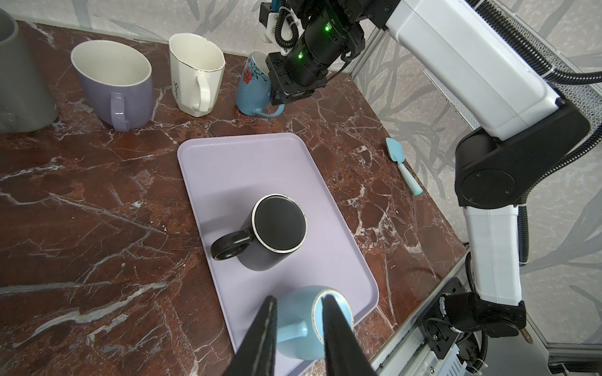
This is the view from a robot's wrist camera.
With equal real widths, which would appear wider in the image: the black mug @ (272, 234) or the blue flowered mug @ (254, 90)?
the black mug
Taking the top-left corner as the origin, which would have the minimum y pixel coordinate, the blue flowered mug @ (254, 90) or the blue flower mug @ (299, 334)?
the blue flowered mug
